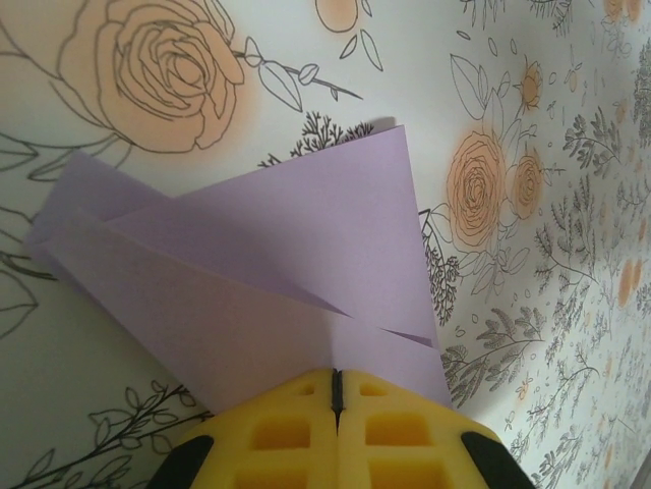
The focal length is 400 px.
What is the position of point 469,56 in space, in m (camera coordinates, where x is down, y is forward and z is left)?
(-0.059, 0.123, -0.044)

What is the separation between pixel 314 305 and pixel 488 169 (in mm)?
88

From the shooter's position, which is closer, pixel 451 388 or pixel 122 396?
pixel 122 396

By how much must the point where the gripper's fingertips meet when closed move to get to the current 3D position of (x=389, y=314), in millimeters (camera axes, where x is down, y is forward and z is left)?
(-16, 14, -14)

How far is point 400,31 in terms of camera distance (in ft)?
0.327

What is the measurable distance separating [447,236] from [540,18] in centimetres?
10.1

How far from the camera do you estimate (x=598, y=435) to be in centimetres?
31.2

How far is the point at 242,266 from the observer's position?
7.6cm

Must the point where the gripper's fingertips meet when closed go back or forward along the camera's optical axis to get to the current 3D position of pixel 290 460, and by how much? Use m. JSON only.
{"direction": "back", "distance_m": 0.035}

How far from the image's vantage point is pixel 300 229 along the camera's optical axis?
0.084 meters

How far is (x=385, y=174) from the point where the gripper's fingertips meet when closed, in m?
0.054

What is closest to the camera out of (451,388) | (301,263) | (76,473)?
(76,473)

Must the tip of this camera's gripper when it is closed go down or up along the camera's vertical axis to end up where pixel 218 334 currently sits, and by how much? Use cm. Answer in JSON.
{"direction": "up", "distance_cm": 1.8}

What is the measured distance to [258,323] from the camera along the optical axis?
3.11 inches

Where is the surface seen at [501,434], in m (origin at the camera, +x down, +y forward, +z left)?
(0.085, 0.177, -0.078)

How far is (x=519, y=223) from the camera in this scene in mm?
162

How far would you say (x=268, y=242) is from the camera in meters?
0.079

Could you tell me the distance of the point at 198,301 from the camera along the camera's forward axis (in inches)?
2.78

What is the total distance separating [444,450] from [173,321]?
49 mm

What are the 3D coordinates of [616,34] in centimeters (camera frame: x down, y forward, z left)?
(-11.8, 21.9, -16.1)

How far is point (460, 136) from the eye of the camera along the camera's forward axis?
124mm

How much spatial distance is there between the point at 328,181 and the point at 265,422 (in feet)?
0.164

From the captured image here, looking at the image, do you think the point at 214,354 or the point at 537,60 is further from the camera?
the point at 537,60

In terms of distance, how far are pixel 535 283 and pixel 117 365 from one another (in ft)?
0.577

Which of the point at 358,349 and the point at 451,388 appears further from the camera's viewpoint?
the point at 451,388

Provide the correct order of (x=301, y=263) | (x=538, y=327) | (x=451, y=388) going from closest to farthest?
(x=301, y=263)
(x=451, y=388)
(x=538, y=327)

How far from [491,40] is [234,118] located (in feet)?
0.335
